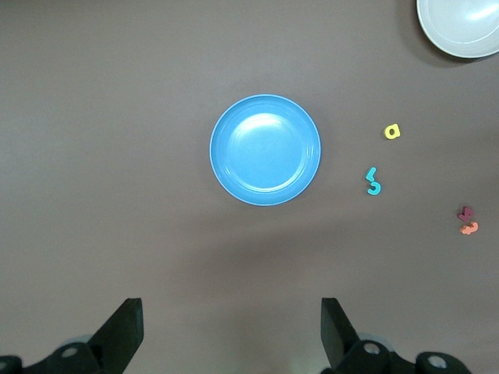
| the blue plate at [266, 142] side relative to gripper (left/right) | Right |
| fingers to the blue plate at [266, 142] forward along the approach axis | 40 cm |
